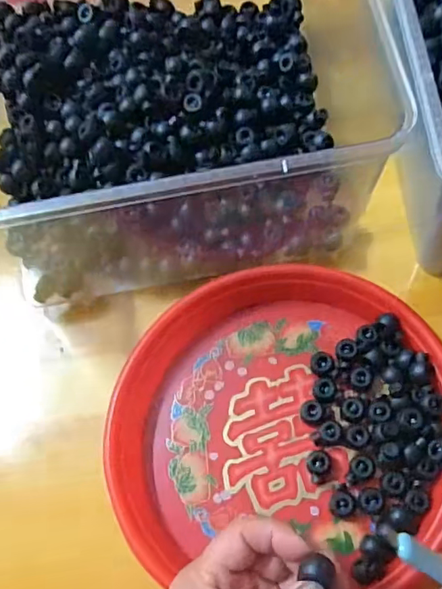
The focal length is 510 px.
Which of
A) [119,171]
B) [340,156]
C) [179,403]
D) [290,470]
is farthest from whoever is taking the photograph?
[119,171]

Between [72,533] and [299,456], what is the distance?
0.651ft

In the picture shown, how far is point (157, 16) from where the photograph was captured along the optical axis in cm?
47.2

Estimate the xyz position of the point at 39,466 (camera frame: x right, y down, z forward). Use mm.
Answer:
(-137, 134, 394)

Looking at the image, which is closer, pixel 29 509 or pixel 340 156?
pixel 340 156

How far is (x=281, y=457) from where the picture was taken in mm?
339

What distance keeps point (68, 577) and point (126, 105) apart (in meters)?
0.362

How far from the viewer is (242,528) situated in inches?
9.64

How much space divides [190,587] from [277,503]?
0.105 m

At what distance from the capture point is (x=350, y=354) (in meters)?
0.350

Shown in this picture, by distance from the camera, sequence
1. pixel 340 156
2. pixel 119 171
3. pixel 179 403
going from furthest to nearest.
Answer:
pixel 119 171
pixel 179 403
pixel 340 156

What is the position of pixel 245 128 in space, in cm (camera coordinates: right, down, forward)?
(2.2, -12.2, 40.9)

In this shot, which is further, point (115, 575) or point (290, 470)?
point (115, 575)

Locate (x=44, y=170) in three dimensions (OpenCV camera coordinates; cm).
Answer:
(-13.0, -8.9, 42.8)

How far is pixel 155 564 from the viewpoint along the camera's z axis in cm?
30.4

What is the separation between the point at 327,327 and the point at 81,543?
262mm

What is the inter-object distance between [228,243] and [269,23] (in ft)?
0.699

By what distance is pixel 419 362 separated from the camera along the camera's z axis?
328 millimetres

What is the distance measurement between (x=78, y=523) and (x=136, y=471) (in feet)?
0.339

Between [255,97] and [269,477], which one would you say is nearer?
[269,477]

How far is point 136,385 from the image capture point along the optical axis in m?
0.363

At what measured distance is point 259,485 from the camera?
0.333 m

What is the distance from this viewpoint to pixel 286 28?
1.542 ft
